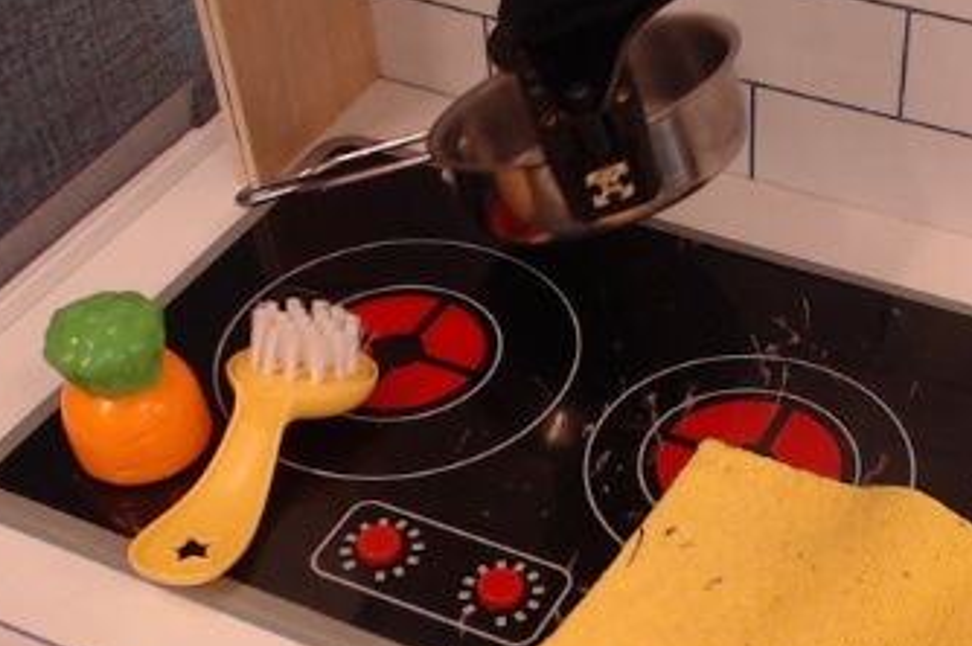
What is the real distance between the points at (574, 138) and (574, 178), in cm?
2.1
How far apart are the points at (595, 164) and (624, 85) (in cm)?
3.0
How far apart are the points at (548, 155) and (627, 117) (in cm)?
2.3
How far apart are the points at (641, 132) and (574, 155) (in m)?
0.022
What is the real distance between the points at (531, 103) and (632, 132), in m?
0.029
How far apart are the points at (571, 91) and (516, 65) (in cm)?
5.5
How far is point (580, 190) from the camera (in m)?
0.488
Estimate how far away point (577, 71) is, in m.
0.433
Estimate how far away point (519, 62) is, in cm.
47.6
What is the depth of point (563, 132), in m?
0.461
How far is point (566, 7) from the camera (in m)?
0.443
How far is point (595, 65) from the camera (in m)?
0.432
